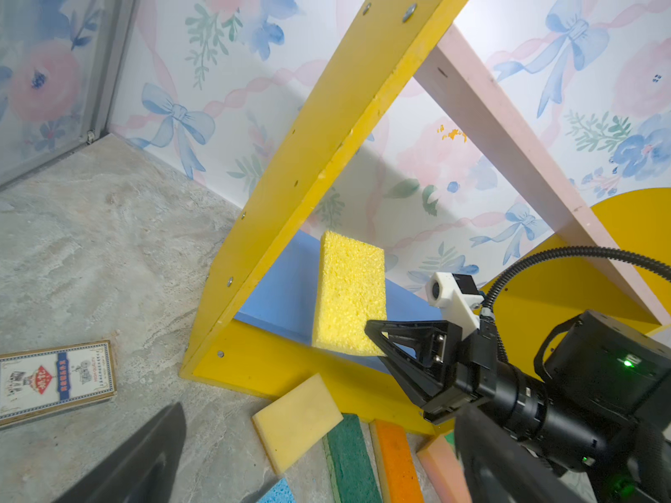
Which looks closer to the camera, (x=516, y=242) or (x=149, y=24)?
(x=149, y=24)

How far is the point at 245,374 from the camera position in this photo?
1.258 feet

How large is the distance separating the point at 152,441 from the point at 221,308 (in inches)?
8.93

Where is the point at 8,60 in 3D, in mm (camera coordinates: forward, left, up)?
(333, 410, 224)

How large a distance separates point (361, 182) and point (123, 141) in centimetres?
51.3

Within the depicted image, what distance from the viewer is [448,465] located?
0.508 m

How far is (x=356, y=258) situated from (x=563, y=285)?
41.0 centimetres

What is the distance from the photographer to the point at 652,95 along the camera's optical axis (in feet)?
2.098

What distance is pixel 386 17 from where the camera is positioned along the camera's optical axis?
0.736ft

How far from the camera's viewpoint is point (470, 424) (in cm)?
8.6

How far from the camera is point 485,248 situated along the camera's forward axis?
0.831 m

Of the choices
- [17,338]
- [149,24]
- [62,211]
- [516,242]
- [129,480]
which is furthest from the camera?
[516,242]

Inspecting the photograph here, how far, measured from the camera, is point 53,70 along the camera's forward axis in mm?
406

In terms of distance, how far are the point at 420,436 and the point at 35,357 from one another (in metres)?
0.596

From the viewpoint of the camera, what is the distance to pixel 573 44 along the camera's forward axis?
22.67 inches

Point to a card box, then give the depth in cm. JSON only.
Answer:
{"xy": [49, 382], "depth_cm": 24.2}

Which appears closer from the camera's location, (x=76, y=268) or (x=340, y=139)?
(x=340, y=139)

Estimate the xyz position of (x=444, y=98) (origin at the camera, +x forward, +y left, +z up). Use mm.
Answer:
(254, -94, 125)
